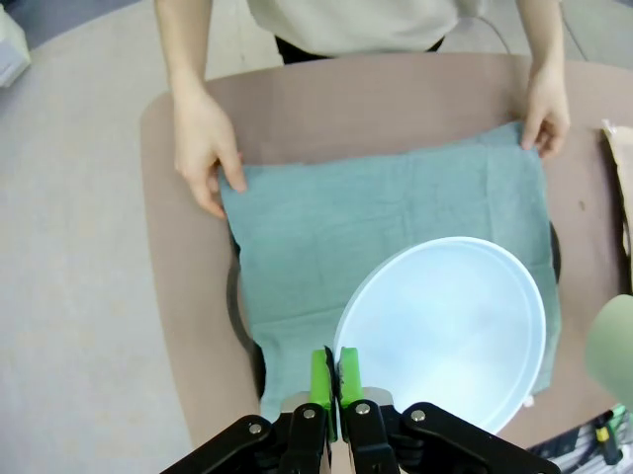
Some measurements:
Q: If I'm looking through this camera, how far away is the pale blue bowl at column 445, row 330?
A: Around 172 millimeters
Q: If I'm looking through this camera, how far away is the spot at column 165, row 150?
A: Around 419 millimeters
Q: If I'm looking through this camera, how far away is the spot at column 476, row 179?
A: Around 435 millimeters
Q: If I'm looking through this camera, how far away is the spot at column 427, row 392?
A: Around 173 millimeters
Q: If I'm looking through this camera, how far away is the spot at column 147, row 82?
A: Around 1237 millimeters
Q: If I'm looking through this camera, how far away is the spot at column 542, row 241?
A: Around 420 millimeters
